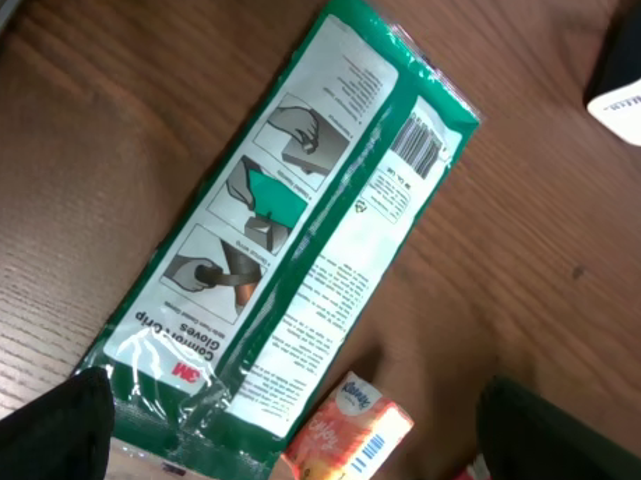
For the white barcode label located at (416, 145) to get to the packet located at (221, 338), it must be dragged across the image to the left.
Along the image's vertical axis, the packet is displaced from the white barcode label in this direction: down.
